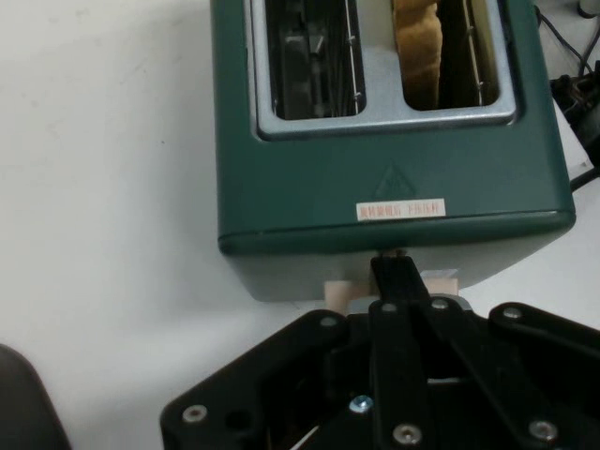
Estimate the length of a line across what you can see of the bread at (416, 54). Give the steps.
Actual span ≈ 1.5 cm
Opposite edges: (398, 55), (440, 54)
Apparent span = √((440 - 398)² + (55 - 54)²) = 42 px
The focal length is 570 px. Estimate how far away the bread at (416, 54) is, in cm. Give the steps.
Distance from the camera = focal length × actual span / apparent span = 570 × 1.5 / 42 = 20.4 cm
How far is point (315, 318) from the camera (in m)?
0.147
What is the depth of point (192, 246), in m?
0.355
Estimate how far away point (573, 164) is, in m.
0.363
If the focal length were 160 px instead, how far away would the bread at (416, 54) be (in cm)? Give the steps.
Distance from the camera = focal length × actual span / apparent span = 160 × 1.5 / 42 = 5.7 cm
